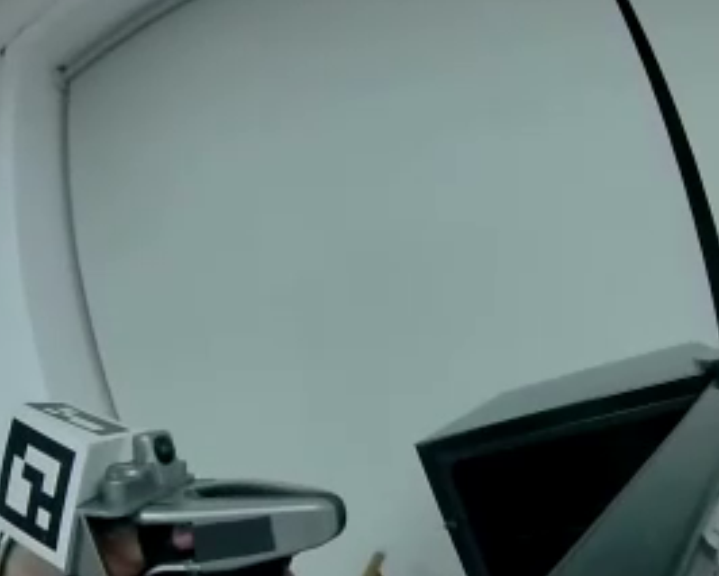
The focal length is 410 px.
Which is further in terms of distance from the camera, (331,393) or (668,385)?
(331,393)

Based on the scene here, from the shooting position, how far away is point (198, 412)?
3.812 feet

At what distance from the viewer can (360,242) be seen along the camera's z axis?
3.663 ft

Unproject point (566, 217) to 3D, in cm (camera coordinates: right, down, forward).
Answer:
(50.8, -21.0, 100.5)

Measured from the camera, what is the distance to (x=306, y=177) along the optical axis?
1183mm

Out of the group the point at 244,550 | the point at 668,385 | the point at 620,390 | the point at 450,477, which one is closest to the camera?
the point at 244,550

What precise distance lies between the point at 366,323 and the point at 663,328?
0.789 m

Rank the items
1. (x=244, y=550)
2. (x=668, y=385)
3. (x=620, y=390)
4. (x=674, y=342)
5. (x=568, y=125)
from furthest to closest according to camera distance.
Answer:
1. (x=568, y=125)
2. (x=674, y=342)
3. (x=620, y=390)
4. (x=668, y=385)
5. (x=244, y=550)

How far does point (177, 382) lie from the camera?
46.93 inches

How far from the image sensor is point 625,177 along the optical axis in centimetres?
98.8

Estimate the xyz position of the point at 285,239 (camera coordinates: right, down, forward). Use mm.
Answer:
(-192, -127, 1168)

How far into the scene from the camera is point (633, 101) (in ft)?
3.346

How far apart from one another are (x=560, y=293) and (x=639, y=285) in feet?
0.725

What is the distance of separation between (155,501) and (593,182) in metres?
1.137

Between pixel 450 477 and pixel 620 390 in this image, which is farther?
pixel 450 477

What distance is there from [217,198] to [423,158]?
55.9 centimetres

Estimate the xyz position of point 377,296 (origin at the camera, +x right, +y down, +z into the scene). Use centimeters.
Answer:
(4.3, 1.9, 108.3)

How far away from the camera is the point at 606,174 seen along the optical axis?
39.43 inches

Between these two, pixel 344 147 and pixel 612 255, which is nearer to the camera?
pixel 612 255

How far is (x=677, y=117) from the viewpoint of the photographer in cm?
96.8

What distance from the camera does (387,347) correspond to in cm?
105.5

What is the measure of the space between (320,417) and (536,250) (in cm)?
70.4

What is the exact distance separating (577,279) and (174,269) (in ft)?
3.572
